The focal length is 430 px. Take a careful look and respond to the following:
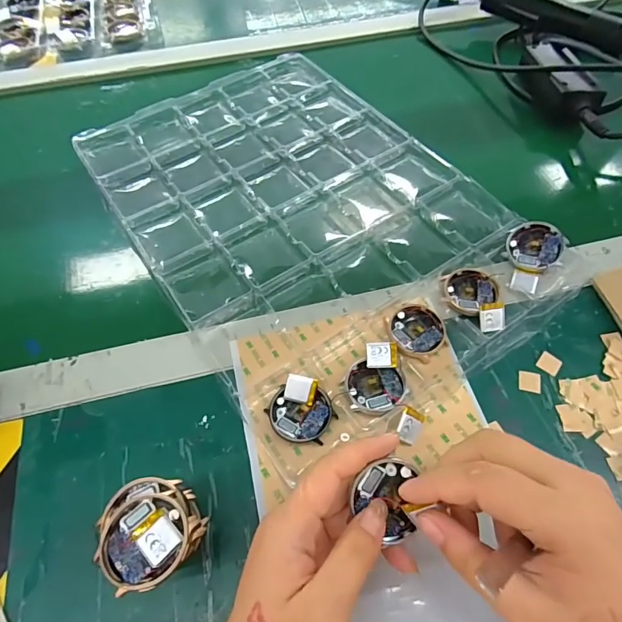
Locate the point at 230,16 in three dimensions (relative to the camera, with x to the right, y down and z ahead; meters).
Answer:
(-0.119, -0.434, 0.631)

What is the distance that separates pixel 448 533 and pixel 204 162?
0.43 m

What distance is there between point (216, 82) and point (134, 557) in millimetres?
508

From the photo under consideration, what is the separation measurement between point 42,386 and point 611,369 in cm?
43.2

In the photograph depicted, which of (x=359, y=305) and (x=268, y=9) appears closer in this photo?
(x=359, y=305)

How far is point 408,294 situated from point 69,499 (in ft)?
0.96

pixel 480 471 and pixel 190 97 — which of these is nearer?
pixel 480 471

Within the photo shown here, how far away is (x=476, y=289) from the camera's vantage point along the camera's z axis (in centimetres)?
36.1

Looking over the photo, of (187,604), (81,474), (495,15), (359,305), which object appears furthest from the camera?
(495,15)

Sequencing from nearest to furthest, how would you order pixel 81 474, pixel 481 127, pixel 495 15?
pixel 81 474, pixel 481 127, pixel 495 15

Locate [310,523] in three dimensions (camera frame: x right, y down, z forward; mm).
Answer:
(0, 106, 213)

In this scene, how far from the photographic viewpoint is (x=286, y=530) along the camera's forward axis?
20.9 centimetres

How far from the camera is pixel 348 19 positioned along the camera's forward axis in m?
0.62

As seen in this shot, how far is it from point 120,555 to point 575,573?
212 millimetres

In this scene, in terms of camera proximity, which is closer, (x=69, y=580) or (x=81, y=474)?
(x=69, y=580)

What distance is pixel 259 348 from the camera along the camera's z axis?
340mm

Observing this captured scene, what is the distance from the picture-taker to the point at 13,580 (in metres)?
0.26

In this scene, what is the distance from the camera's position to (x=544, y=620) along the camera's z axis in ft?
0.59

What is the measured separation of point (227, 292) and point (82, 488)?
0.583 ft

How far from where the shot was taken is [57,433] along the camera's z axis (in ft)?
1.01

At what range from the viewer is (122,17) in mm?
612

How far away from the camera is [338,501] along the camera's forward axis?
24.4cm

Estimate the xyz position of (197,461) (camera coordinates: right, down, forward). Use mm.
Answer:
(-79, 105, 298)
